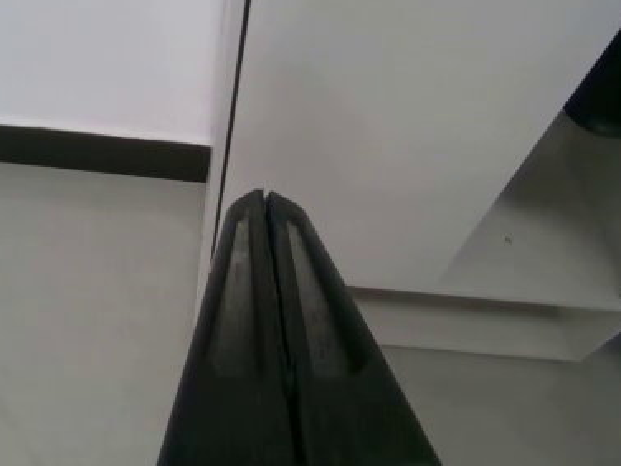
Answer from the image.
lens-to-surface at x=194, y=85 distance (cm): 73.1
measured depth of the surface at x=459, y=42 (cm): 40.5
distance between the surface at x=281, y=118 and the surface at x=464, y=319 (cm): 47.1
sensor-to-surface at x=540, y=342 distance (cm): 80.4
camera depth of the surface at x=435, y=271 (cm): 62.0
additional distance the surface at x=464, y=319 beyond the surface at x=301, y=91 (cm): 36.6
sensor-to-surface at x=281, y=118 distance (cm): 43.9
